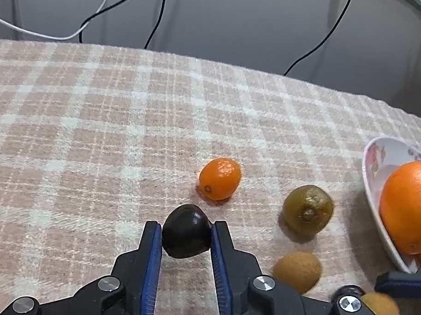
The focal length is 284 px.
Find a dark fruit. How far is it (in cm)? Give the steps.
Position in the image: (186, 237)
Opposite edges: (186, 204), (186, 258)
Size in pixels = 258 - 204 = 54 px
Real size ~ 2.4 cm
Distance from the camera = focal length * real size / size in pixels = 284 * 2.4 / 54 = 12.6 cm
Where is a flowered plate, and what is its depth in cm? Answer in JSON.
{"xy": [374, 164], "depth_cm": 20.6}
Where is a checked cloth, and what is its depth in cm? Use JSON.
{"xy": [53, 137], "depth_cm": 17.6}
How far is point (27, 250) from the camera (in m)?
0.124
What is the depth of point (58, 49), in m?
0.244
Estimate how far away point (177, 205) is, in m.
0.167
